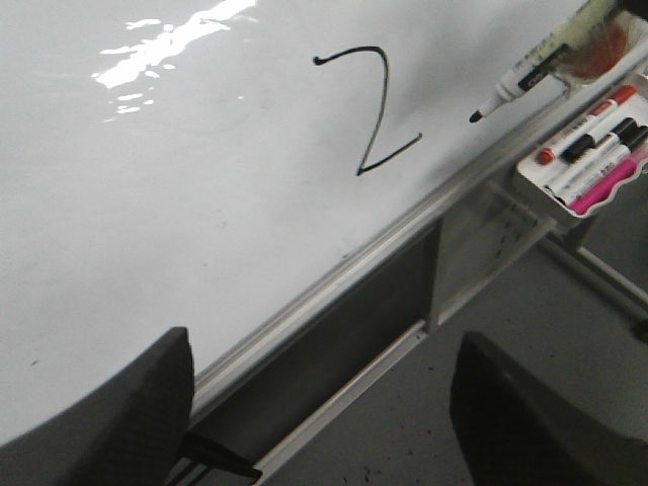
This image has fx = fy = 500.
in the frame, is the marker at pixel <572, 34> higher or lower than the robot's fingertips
The marker at pixel <572, 34> is higher in the frame.

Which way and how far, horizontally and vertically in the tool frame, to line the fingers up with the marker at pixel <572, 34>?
It's 11.5 cm to the right and 7.1 cm up in the gripper's frame.

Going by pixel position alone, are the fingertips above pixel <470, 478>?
Yes.

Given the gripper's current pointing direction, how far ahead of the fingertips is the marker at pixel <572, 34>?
Around 14.5 cm to go.

